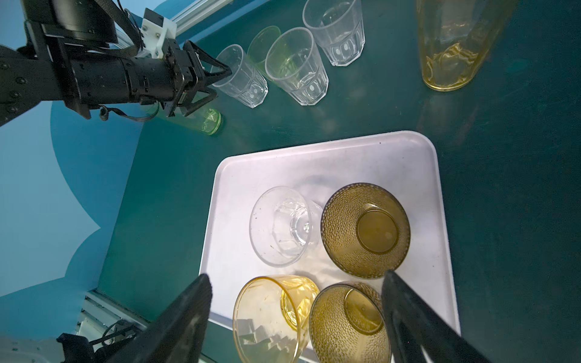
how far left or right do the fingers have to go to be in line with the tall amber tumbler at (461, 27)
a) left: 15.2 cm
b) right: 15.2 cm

b

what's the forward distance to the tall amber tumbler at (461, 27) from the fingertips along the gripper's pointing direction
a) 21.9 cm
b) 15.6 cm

b

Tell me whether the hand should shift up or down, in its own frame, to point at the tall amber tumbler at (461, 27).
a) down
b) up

b

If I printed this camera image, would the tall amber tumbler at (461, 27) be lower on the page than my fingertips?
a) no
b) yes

a

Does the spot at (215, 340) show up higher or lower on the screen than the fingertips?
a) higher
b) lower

b

